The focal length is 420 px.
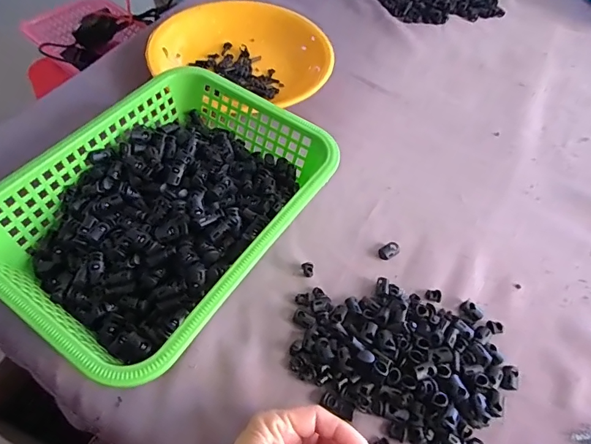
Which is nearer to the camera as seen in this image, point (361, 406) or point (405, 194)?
point (361, 406)

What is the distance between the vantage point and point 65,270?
0.35 metres

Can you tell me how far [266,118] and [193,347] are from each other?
24.1 centimetres

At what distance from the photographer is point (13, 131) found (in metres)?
0.48

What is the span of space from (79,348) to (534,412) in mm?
369

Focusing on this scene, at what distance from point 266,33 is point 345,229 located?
36.1cm

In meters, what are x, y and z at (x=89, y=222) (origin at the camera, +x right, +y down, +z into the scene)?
(-0.185, 0.000, 0.361)

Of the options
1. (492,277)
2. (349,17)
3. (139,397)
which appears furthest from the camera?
(349,17)

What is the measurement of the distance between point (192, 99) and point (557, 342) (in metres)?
0.44

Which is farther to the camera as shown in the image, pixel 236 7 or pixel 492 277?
pixel 236 7

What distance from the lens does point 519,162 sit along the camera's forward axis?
0.54 metres

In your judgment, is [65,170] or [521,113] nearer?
[65,170]

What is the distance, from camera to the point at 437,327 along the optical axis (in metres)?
0.39

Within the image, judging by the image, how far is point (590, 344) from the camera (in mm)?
414

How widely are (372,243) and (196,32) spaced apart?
40.0 centimetres

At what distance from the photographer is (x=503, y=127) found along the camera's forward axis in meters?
0.58

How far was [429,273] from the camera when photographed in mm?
435

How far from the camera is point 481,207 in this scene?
49.1 centimetres

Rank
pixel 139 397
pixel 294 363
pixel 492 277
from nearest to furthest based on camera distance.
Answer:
pixel 139 397 → pixel 294 363 → pixel 492 277

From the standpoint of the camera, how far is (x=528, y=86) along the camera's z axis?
2.086 feet

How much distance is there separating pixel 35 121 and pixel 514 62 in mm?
694

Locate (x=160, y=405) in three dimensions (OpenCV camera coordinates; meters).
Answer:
(-0.108, 0.147, 0.325)

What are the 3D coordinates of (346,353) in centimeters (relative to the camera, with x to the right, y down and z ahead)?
(4.2, 11.1, 35.7)
